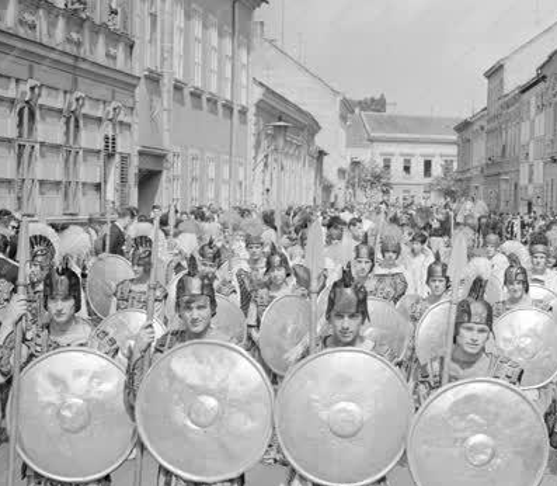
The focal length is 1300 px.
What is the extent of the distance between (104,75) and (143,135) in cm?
349

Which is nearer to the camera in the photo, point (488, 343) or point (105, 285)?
point (488, 343)

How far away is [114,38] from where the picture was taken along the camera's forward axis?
26.1 metres

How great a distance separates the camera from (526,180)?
241 feet

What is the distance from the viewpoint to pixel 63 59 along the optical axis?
901 inches

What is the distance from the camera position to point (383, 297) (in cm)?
1125

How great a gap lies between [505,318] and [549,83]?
5693 cm

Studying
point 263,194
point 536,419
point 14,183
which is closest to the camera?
point 536,419

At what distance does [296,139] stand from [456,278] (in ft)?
155

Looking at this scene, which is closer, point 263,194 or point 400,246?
point 400,246

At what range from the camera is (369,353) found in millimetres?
5835

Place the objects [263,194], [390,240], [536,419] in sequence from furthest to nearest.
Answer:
[263,194], [390,240], [536,419]

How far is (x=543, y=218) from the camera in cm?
3876

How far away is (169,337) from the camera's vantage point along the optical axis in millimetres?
6285

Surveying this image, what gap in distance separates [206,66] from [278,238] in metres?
23.3

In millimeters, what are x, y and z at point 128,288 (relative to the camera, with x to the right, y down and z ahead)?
(-1202, 366, 10446)

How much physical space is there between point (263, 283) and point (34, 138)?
37.5ft

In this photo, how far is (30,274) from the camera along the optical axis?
1237 cm

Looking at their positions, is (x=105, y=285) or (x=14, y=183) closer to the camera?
(x=105, y=285)

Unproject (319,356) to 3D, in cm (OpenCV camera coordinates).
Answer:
(18, 51, 581)

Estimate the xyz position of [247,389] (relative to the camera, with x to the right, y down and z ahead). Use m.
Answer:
(-0.14, 0.66, 5.85)

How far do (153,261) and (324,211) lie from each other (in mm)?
34066

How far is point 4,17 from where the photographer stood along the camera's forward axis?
2011 centimetres
